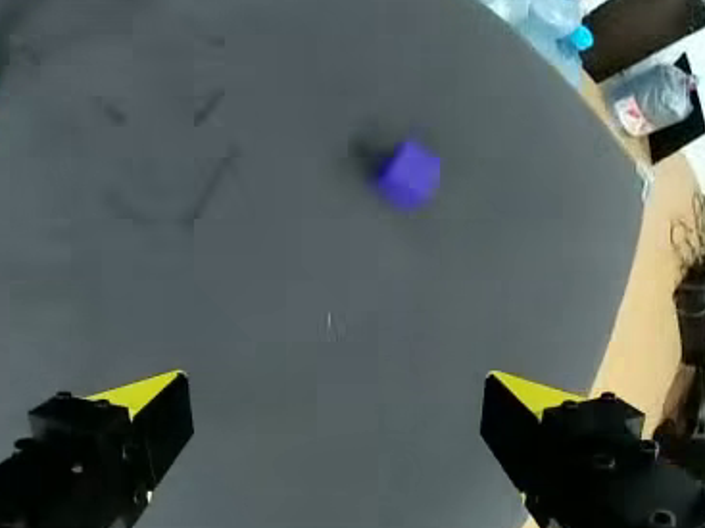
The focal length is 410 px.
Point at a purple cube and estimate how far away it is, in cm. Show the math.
Position in the image: (406, 181)
Opposite edges: (392, 201), (429, 152)
Size in the image = √((429 − 392)² + (201 − 152)²) = 61 px
True size ≈ 4.0 cm
Depth = focal length × true size / size in the image = 410 × 4.0 / 61 = 26.9 cm
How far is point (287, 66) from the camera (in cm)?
26.7
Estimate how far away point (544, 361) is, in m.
0.308
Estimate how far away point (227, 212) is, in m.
0.244
